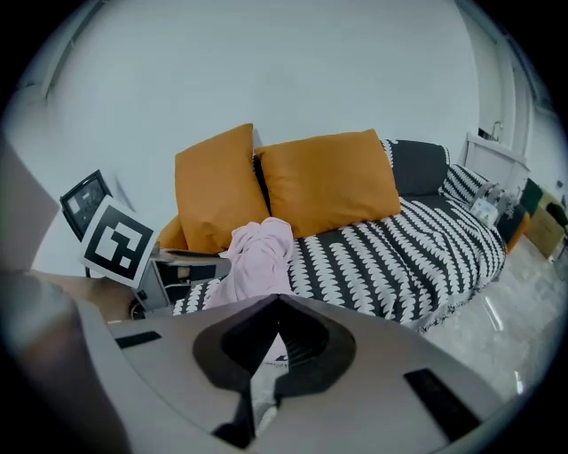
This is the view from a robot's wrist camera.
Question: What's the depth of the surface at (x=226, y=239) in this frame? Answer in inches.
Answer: 16.8 in.

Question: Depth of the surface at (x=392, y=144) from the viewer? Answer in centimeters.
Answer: 45.9 cm.

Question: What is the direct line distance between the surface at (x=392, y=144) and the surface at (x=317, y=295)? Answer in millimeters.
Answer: 716 mm.

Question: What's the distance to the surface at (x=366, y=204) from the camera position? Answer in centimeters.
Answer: 40.2 cm.

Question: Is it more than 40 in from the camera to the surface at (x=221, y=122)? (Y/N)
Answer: N.

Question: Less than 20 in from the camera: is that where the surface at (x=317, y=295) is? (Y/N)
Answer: Y.

